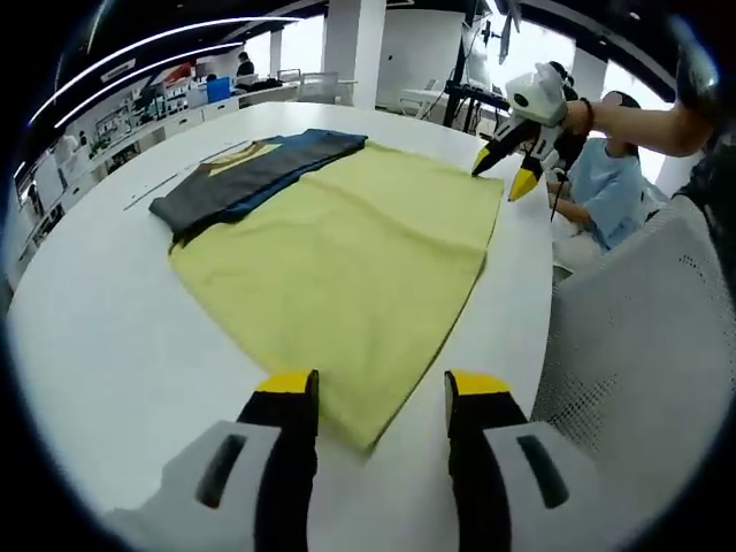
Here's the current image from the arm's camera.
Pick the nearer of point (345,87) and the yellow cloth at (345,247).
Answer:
The yellow cloth at (345,247)
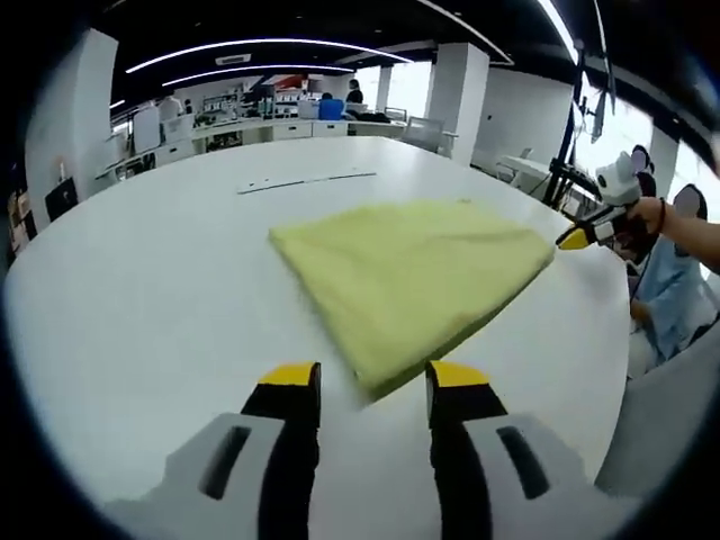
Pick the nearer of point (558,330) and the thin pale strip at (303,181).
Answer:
Point (558,330)
